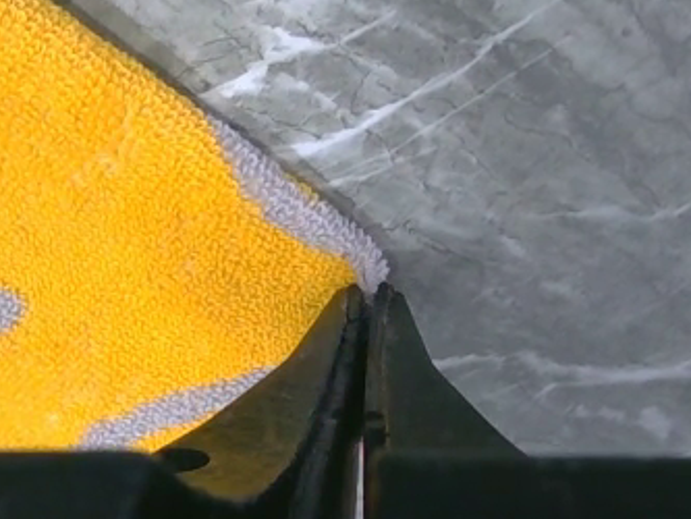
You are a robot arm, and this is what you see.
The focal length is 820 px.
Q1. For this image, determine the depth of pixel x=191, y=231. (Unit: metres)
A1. About 0.144 m

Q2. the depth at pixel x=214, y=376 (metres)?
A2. About 0.158 m

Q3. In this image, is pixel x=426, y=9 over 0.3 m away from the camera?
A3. Nope

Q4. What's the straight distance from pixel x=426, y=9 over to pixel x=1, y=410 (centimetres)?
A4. About 10.9 cm

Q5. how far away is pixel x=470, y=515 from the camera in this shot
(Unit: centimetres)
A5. About 3.3 cm

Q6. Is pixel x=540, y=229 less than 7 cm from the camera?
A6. Nope

